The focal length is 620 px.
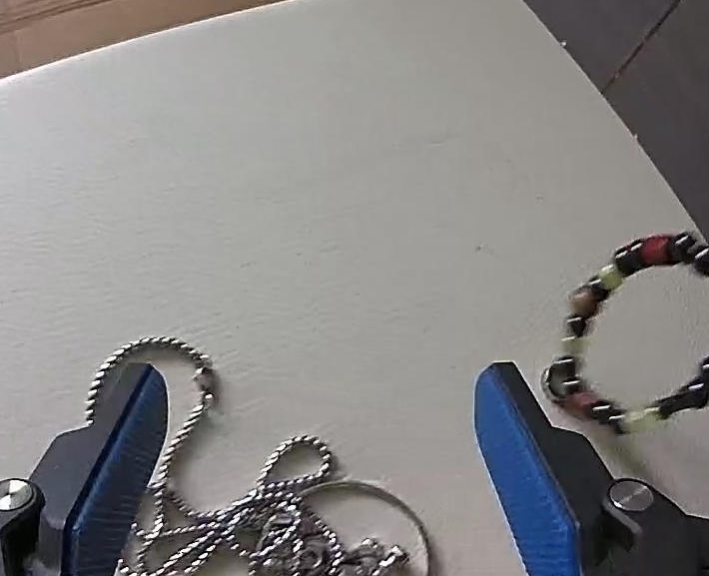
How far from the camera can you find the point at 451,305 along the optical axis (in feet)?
0.634

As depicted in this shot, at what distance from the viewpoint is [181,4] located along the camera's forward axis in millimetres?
766

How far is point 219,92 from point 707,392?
6.98 inches

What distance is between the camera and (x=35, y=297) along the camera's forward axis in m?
0.160

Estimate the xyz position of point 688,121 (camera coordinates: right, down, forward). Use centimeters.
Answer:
(34.5, -15.9, 54.7)

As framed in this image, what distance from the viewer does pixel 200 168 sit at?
0.189 m

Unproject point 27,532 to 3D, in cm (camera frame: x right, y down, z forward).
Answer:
(-4.2, 3.3, 6.8)

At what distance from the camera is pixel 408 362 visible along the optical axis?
7.21 inches

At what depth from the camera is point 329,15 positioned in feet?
0.748

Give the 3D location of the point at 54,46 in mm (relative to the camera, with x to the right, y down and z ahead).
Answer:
(-394, -310, 693)

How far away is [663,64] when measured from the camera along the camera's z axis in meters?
0.544

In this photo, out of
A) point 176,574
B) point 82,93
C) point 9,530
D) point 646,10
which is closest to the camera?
point 9,530

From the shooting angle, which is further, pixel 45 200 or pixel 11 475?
pixel 45 200

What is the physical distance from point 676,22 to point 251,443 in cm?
57.2

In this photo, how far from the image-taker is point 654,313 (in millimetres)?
211

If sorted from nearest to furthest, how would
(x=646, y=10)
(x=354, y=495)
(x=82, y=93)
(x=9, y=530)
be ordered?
(x=9, y=530) < (x=354, y=495) < (x=82, y=93) < (x=646, y=10)

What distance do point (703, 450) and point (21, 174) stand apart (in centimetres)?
25.3

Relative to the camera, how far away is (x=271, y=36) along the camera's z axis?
0.217m

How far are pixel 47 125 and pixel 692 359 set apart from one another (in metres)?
0.245

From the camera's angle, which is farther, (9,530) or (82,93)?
(82,93)

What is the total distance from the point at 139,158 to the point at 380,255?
0.083 m
